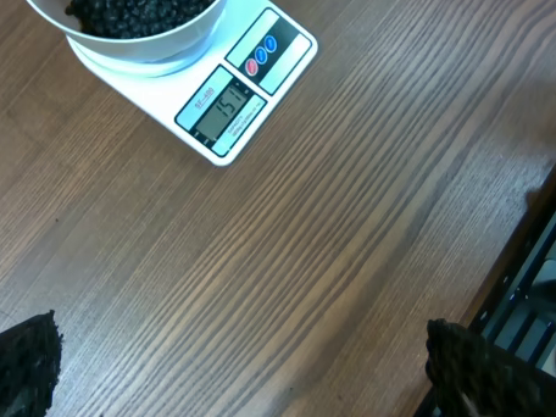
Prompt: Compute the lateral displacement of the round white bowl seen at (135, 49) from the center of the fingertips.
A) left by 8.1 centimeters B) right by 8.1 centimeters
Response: A

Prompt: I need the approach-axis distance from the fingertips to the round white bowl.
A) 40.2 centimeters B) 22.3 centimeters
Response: B

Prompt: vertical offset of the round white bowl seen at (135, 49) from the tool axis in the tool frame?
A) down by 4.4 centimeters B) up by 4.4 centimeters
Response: B

